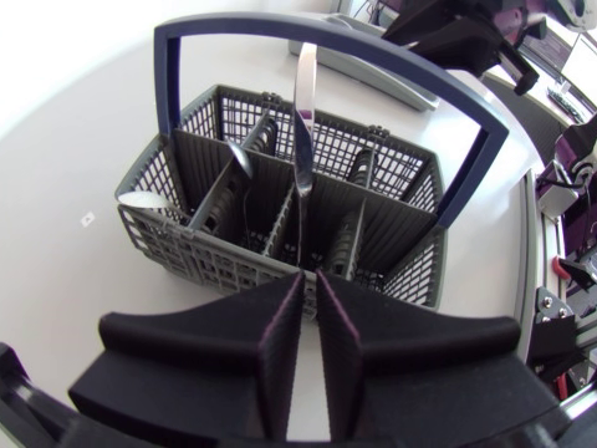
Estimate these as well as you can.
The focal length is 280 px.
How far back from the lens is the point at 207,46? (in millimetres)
Approx. 525 millimetres.
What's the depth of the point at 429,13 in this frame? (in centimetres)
Approx. 16.2 centimetres.
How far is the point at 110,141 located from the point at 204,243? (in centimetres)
Approx. 30.6 centimetres.
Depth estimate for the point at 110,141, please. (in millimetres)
Approx. 336 millimetres.
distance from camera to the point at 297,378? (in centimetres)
Approx. 22.2 centimetres.
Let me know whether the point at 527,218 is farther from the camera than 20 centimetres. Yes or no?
Yes.
